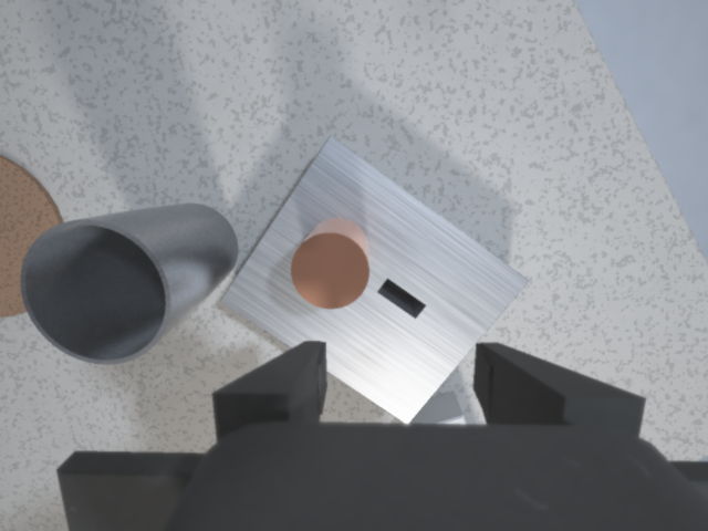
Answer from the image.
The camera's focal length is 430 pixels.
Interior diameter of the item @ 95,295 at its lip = 2.0 inches
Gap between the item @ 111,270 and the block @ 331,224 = 0.2 inches
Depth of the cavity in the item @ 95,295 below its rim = 3.2 inches
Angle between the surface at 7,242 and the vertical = 90°
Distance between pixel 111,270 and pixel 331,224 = 4.2 inches
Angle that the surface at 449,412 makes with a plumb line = 0°
